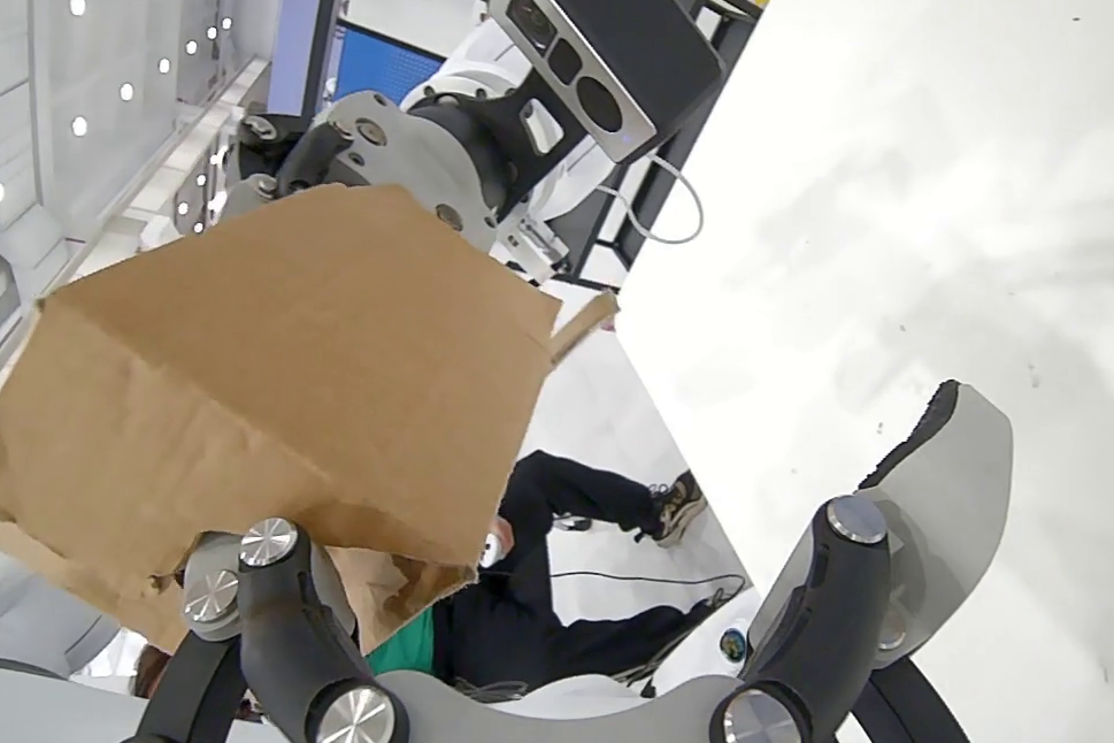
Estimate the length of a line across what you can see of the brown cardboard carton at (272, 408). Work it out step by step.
Real size: about 12.5 cm
Endpoints: (153, 642), (386, 187)
Size in pixels = sqrt((386 - 153)^2 + (642 - 187)^2) = 511 px
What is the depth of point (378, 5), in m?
3.738
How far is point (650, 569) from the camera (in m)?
1.553
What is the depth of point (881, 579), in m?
0.068
